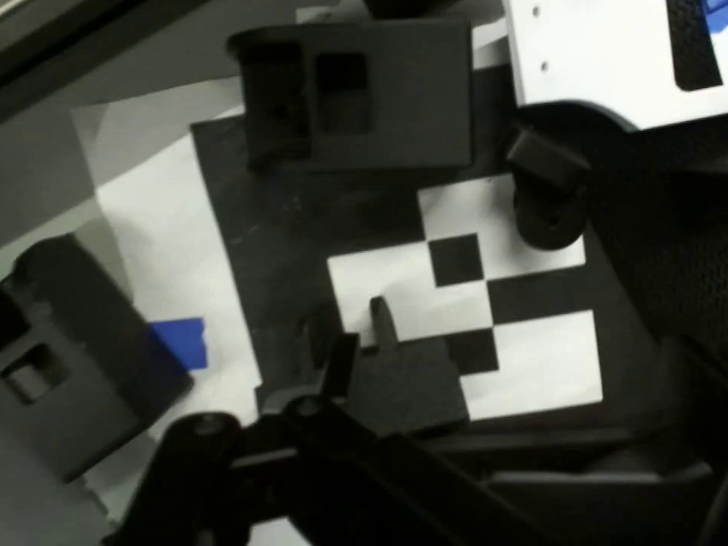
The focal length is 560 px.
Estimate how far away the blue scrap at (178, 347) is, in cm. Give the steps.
Physical size ≈ 1.9 cm
Opposite edges: (176, 320), (180, 363)
Apparent size = √((180 - 176)² + (363 - 320)²) = 43 px
Distance = focal length × physical size / apparent size = 560 × 1.9 / 43 = 24.7 cm
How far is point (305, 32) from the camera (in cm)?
16.6
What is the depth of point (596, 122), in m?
0.214
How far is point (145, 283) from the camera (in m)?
0.237
